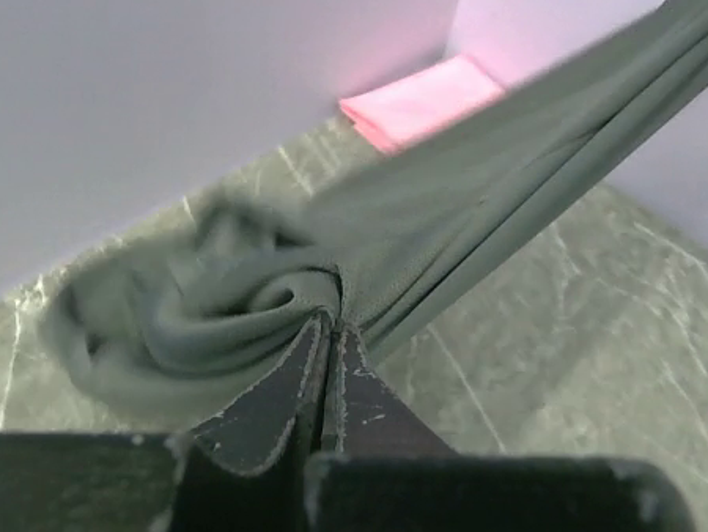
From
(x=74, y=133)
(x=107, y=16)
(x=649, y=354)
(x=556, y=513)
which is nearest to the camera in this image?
(x=556, y=513)

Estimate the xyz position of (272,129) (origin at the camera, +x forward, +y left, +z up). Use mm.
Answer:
(778, 102, 172)

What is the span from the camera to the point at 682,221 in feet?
2.749

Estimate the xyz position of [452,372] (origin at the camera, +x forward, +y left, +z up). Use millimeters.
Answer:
(638, -102, -110)

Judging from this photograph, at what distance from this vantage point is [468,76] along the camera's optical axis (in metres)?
0.940

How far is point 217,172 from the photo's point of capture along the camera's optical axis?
0.749 m

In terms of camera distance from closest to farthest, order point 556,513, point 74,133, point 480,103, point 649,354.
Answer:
1. point 556,513
2. point 74,133
3. point 649,354
4. point 480,103

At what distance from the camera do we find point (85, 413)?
551 millimetres

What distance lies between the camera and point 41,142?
1.774ft

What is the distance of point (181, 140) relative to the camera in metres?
0.671

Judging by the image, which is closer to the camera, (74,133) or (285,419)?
(285,419)

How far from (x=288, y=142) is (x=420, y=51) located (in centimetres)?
27.5

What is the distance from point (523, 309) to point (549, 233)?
0.444 feet

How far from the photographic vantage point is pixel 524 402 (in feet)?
2.067

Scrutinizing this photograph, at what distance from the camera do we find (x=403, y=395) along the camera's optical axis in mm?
612

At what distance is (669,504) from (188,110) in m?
0.671

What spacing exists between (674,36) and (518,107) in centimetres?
11.4

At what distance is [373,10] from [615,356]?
0.512m

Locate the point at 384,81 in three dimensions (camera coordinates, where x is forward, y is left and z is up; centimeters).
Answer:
(90.7, -4.6, 27.3)

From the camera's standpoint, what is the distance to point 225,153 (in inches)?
29.07

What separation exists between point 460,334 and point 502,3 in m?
0.502

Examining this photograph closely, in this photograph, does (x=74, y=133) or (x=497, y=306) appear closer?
(x=74, y=133)

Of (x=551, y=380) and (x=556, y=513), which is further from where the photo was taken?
(x=551, y=380)
